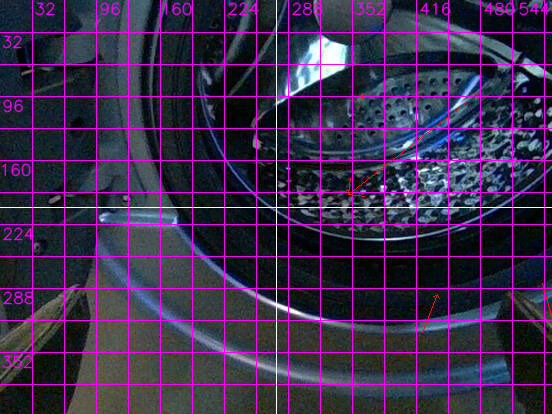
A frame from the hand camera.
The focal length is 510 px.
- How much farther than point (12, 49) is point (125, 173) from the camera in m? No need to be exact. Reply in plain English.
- Point (125, 173) is 0.12m farther back.
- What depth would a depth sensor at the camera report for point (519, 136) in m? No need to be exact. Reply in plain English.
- Looks like 0.70m.
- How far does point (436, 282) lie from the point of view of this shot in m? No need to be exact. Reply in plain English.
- Roughly 0.44m.
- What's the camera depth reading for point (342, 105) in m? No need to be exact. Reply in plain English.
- That's 0.79m.
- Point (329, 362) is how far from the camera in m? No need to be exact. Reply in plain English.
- It's 0.45m away.
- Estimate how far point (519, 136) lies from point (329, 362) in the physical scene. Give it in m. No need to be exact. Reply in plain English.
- Roughly 0.44m in a straight line.
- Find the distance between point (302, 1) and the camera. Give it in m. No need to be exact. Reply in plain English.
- I'd say 0.69m.
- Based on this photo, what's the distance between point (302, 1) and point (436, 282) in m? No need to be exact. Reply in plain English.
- 0.44m or so.
